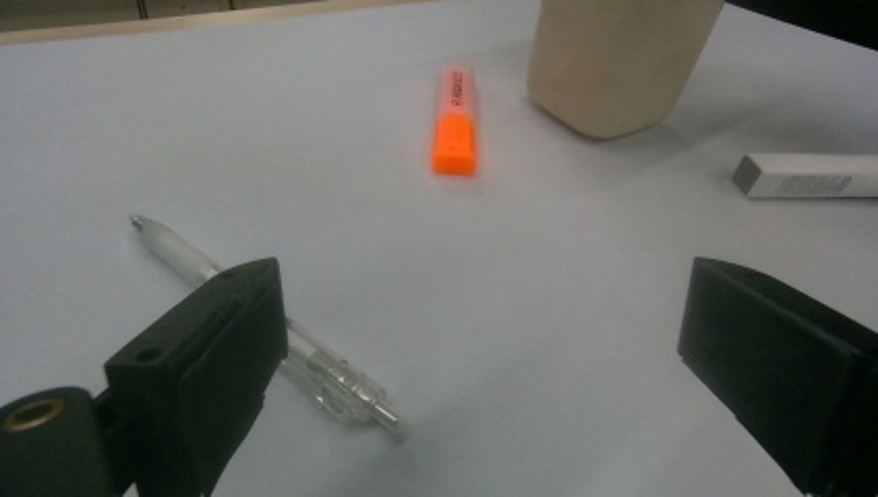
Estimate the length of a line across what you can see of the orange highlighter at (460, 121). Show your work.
True span ≈ 2.2 cm
Opposite edges: (437, 121), (475, 121)
Span in the image = 475 - 437 = 38 px
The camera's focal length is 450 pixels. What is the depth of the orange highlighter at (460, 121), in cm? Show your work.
Distance from the camera = focal length · true span / span in the image = 450 · 2.2 / 38 = 26.1 cm
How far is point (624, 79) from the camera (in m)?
0.25
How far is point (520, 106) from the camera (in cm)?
30.8
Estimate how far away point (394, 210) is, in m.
0.22
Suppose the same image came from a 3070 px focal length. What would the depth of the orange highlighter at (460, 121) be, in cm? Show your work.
Distance from the camera = focal length · true span / span in the image = 3070 · 2.2 / 38 = 177.7 cm
